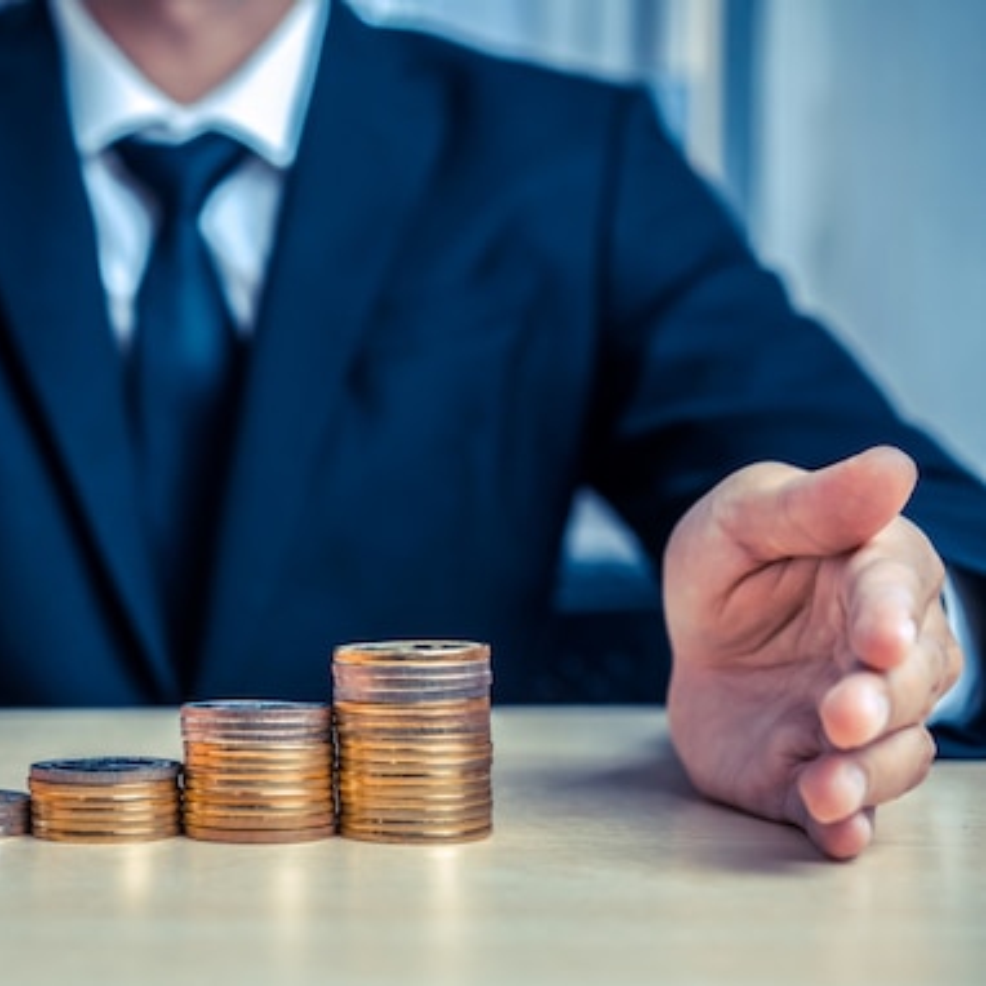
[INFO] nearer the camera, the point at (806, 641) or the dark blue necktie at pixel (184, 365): The point at (806, 641)
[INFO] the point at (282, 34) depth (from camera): 1.7 metres
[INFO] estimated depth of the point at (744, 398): 1.6 metres
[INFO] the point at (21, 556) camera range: 1.6 metres
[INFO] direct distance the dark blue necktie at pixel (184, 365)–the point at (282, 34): 0.2 metres
